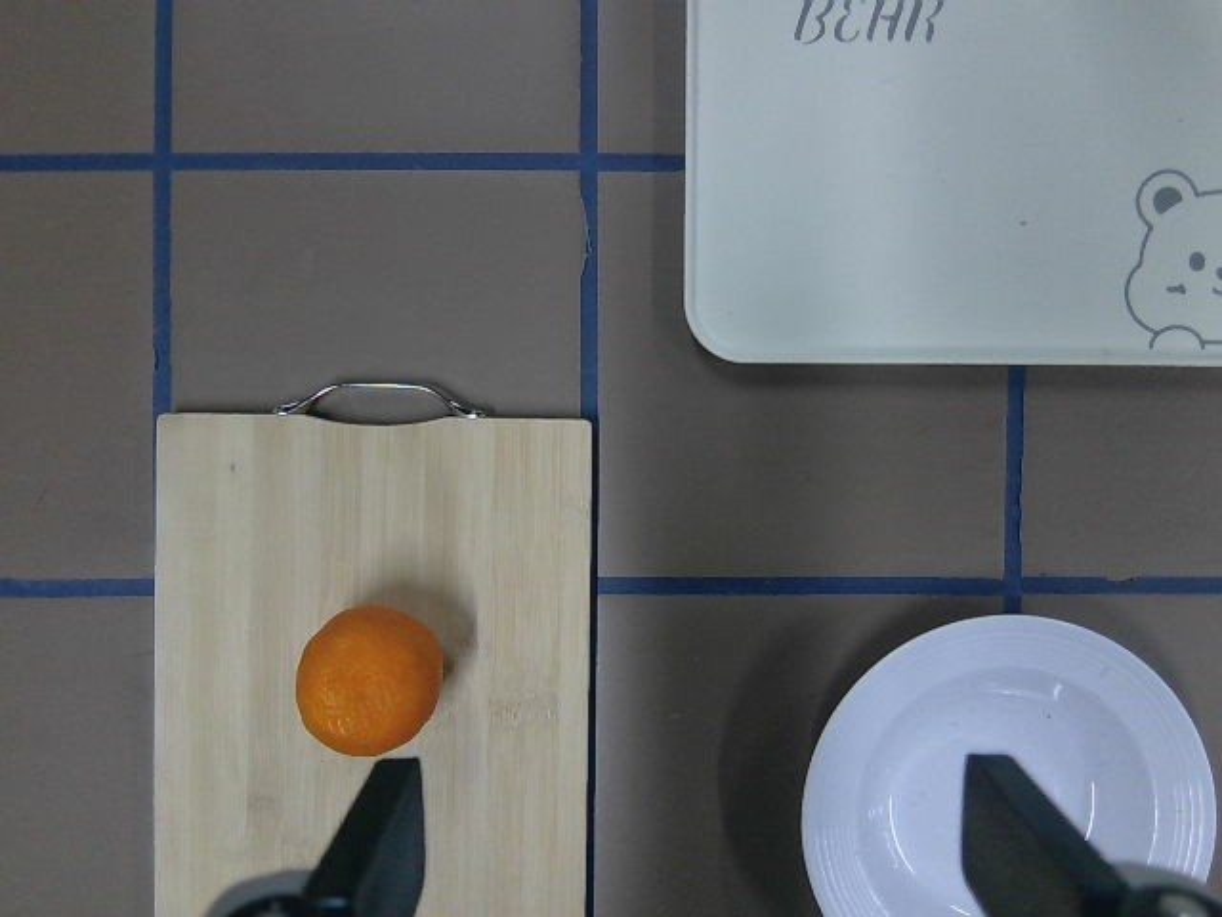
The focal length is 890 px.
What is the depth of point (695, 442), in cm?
50.3
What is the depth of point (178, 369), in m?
0.503
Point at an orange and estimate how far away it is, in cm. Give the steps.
Location: (369, 682)
Endpoints: (341, 754), (395, 609)
Size in pixels = √((395 - 341)² + (754 - 609)²) = 155 px
True size ≈ 7.3 cm
Distance = focal length × true size / size in pixels = 890 × 7.3 / 155 = 41.9 cm
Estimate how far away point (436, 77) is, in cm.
50.0
